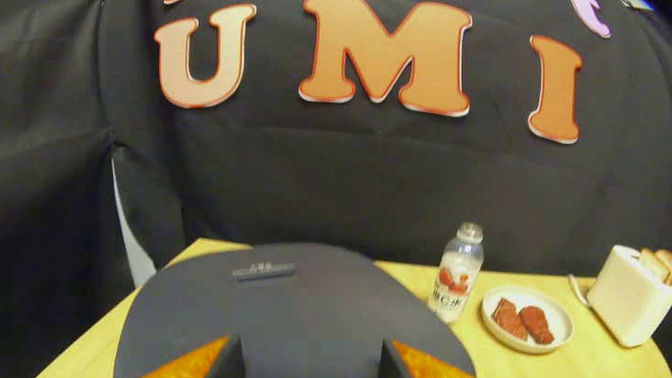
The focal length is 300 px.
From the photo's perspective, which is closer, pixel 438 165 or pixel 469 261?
pixel 469 261

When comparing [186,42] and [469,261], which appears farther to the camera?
[186,42]

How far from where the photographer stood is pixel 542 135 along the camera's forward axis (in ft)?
1.84

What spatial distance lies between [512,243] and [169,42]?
3.570ft

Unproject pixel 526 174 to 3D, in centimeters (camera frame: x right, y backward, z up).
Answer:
(44.9, -59.3, 5.8)

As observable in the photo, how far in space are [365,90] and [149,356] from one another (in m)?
0.62

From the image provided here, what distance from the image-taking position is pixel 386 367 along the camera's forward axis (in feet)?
0.38

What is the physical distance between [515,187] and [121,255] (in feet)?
3.96

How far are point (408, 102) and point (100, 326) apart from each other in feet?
2.50

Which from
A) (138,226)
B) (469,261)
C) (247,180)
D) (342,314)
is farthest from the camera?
(138,226)

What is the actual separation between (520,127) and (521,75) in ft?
0.46

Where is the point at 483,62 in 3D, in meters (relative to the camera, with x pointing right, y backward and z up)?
(0.328, -0.542, 0.330)

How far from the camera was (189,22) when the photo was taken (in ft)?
1.98

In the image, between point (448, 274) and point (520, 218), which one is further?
point (520, 218)

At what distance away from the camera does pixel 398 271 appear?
2.056ft

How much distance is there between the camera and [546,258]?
24.82 inches

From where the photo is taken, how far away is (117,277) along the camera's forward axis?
0.77 metres

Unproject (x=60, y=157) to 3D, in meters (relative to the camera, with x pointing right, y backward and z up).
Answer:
(-0.749, -0.547, 0.143)

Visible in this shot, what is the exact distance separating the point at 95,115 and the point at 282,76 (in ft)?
2.03

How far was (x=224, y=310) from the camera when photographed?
0.16 metres

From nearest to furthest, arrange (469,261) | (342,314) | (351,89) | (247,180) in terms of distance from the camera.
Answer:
(342,314) < (469,261) < (351,89) < (247,180)

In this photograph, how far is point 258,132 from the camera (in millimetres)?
675

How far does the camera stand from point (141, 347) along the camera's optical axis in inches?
4.61
